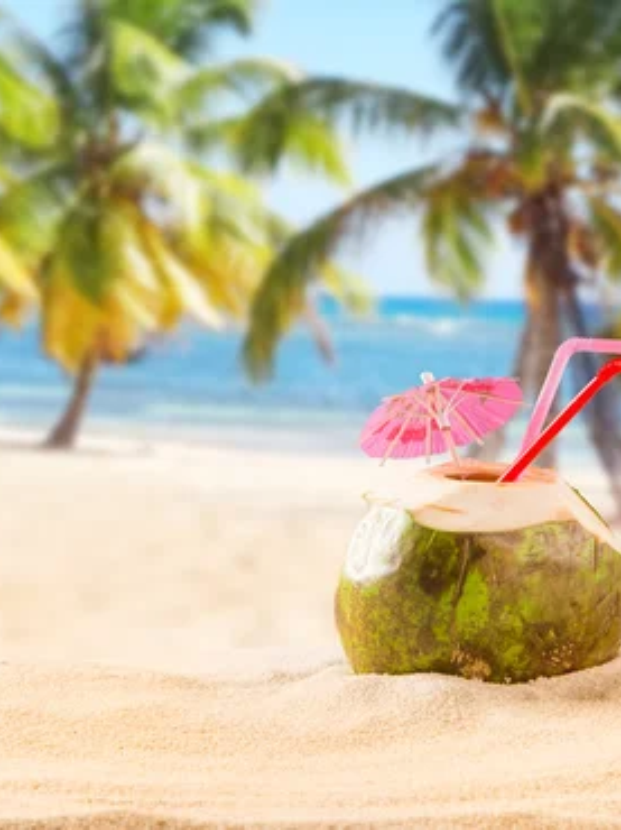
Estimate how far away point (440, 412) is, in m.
1.29
